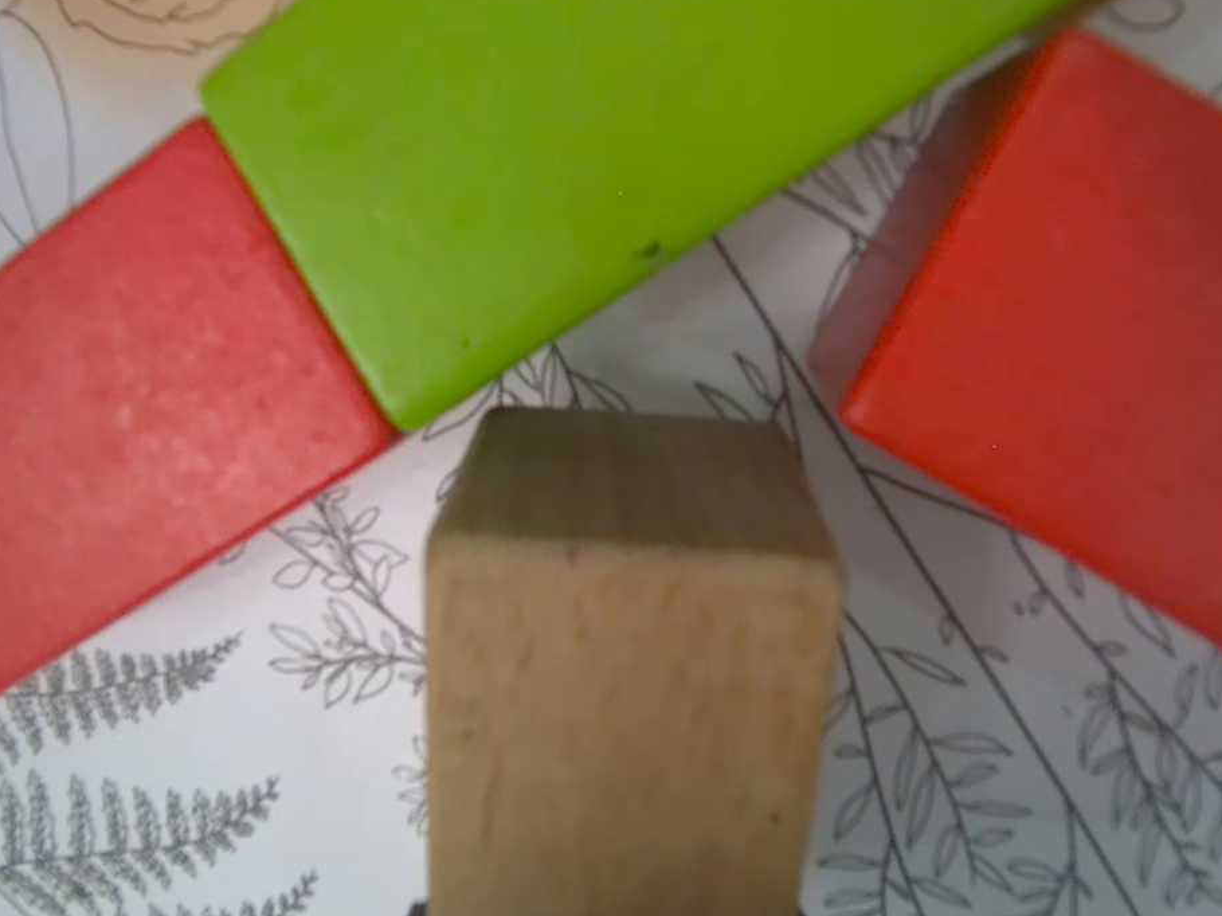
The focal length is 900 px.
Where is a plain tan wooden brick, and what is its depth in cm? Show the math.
Location: (631, 548)
Opposite edges: (428, 783), (809, 812)
Apparent size = sqrt((809 - 428)^2 + (812 - 783)^2) = 382 px
Physical size ≈ 2.9 cm
Distance = focal length * physical size / apparent size = 900 * 2.9 / 382 = 6.8 cm
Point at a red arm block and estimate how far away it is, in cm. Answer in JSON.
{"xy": [1195, 364], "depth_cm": 6.3}
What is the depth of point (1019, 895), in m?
0.10
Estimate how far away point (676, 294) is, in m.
0.10
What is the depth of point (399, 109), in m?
0.07
